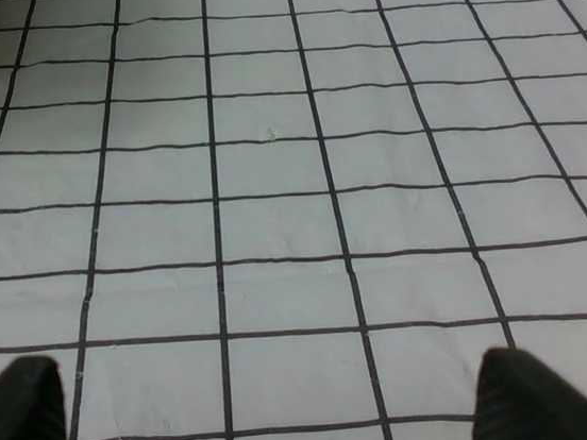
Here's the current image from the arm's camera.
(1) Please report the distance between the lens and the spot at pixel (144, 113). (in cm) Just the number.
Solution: 44.4
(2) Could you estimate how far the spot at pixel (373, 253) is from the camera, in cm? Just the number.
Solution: 37.2
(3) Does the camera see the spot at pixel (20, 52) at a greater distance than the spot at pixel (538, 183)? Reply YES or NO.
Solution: YES
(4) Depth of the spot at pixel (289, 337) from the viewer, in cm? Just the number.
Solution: 33.4
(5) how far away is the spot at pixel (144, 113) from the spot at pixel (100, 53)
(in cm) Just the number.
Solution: 6.3
